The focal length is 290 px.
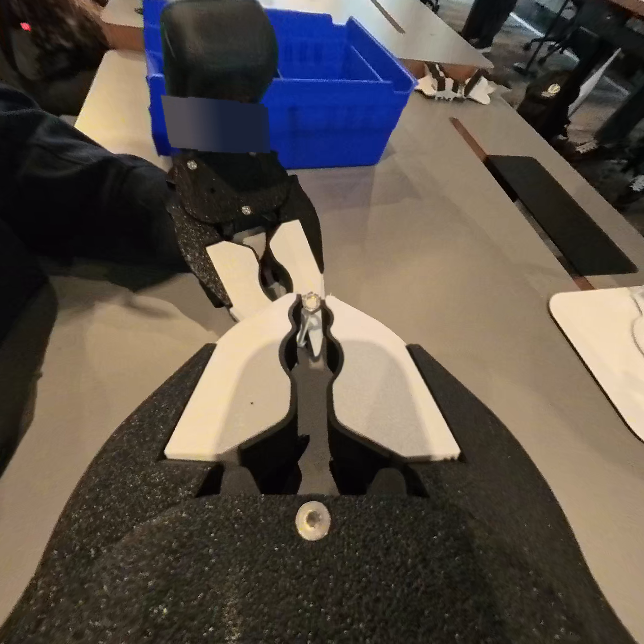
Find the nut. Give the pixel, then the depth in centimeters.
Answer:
(310,301), 14.4 centimeters

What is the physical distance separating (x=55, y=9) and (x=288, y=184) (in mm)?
1145

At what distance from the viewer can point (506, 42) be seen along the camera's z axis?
3.326 m

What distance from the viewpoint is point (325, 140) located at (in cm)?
35.8

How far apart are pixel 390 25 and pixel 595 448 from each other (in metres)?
0.920

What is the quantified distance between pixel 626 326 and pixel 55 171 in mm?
561

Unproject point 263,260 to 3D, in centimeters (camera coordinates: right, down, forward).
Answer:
(-4.7, -4.9, 23.0)

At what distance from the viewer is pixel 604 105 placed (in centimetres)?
269.9

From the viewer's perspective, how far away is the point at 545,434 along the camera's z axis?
0.249 meters

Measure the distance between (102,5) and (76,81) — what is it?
297 millimetres

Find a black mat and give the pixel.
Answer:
(559, 214)

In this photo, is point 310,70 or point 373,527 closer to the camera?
point 373,527

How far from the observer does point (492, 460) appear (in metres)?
0.063

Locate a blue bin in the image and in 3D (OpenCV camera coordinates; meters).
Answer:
[342, 113], at (0.022, -0.239, 0.332)

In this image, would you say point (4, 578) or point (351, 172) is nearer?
point (4, 578)

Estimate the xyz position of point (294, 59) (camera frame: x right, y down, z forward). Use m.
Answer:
(-0.042, -0.394, 0.432)

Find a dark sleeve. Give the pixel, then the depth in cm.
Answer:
[61,199], 22.1 cm

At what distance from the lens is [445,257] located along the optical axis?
343mm

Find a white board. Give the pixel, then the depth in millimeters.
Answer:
(604, 356), 299 millimeters

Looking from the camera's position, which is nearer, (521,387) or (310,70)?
(521,387)

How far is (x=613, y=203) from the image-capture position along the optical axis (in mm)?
1814

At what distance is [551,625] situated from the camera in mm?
39
